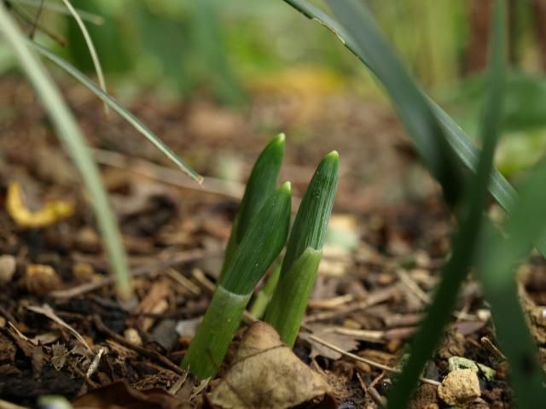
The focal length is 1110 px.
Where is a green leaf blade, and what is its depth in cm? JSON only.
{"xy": [119, 110], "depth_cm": 28.3}
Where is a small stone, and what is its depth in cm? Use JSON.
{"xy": [471, 365], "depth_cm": 31.6}
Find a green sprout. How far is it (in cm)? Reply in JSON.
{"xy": [240, 283], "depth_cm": 29.4}
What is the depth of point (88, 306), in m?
0.351
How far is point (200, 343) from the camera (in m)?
0.300
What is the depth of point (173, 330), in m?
0.349
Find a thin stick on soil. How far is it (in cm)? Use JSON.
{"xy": [133, 273], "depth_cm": 39.9}
